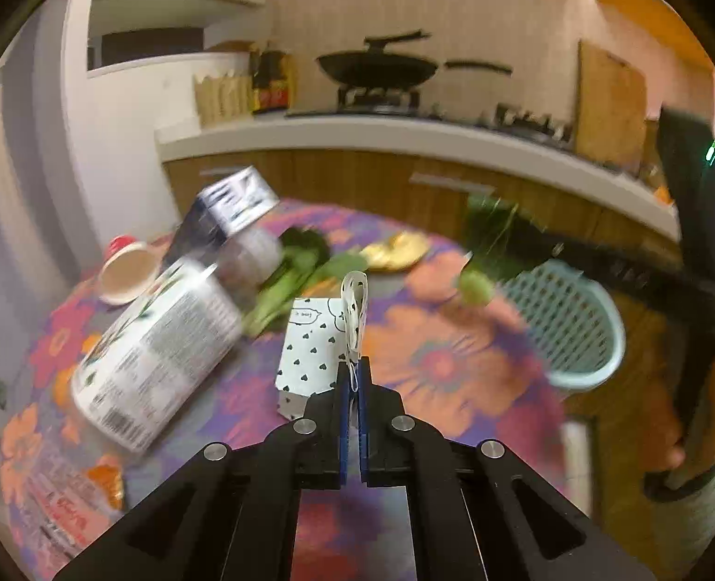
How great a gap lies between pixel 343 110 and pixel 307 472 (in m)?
0.741

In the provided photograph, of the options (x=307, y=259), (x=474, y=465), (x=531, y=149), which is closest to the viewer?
(x=474, y=465)

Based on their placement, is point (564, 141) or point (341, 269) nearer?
point (341, 269)

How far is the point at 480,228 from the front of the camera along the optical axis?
18.0cm

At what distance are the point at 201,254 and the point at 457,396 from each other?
190 millimetres

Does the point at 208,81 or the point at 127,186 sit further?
the point at 208,81

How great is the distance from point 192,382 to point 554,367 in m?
0.541

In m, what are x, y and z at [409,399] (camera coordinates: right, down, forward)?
(0.033, 0.068, 0.169)

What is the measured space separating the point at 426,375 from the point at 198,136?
2.142ft

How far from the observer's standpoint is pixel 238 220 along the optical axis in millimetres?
180

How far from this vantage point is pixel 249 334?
0.204 metres

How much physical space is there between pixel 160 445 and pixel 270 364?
101 mm

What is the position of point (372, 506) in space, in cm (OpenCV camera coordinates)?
(0.8, 11.3, 11.8)

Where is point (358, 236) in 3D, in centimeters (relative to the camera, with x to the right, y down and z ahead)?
(0.1, -6.0, 31.5)

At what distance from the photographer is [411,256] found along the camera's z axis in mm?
268

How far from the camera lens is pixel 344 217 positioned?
0.352 m

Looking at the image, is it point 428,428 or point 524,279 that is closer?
point 428,428

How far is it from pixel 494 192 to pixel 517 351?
13.58 inches

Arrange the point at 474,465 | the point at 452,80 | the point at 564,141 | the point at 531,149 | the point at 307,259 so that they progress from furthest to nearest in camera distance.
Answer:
the point at 452,80
the point at 564,141
the point at 531,149
the point at 307,259
the point at 474,465

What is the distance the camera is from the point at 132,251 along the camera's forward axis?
228 millimetres

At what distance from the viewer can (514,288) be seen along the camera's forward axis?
1.500 ft

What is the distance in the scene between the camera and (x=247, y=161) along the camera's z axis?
0.524m

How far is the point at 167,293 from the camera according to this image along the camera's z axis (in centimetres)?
13.5
